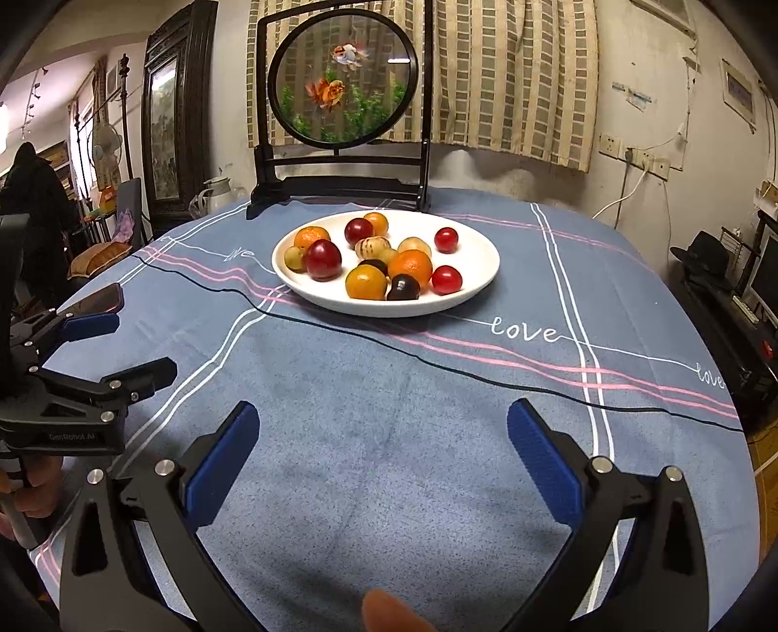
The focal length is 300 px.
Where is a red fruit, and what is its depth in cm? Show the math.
Location: (322, 257)
Endpoints: (323, 239), (323, 280)
Size in pixels = 280 - 239 = 41 px
Actual size ≈ 4.3 cm
Distance = focal length × actual size / size in pixels = 300 × 4.3 / 41 = 31.5 cm
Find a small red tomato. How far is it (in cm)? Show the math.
Location: (447, 279)
Endpoints: (431, 282), (461, 277)
Size in pixels = √((461 - 431)² + (282 - 277)²) = 30 px
Actual size ≈ 2.9 cm
Distance = focal length × actual size / size in pixels = 300 × 2.9 / 30 = 29.0 cm
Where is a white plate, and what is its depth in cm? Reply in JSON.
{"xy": [476, 257], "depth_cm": 33.8}
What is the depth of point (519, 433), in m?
0.098
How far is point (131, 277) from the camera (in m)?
0.344
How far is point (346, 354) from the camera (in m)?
0.231
